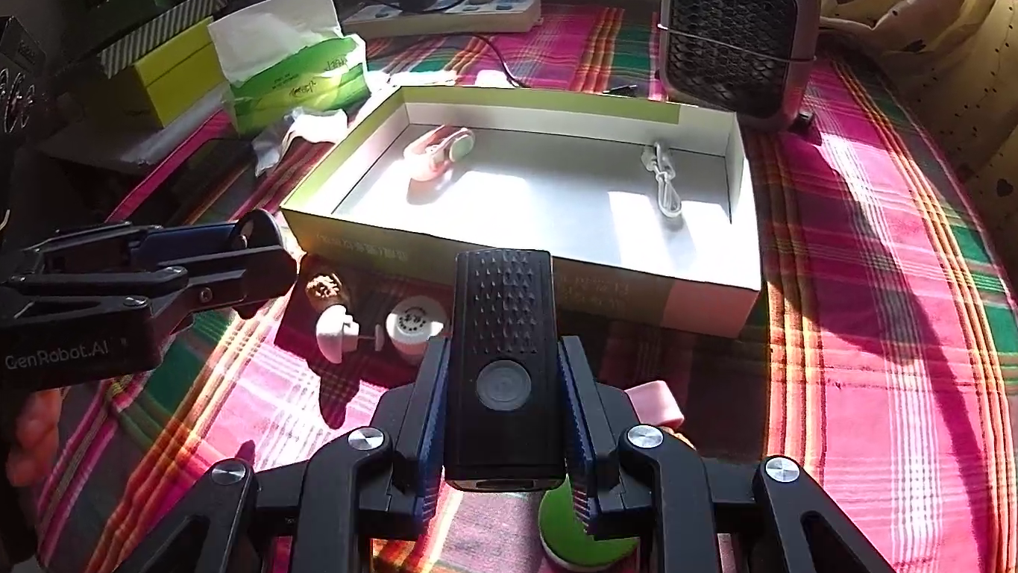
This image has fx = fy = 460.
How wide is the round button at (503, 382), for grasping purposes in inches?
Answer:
0.5 inches
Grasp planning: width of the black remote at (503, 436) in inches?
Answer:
1.0 inches
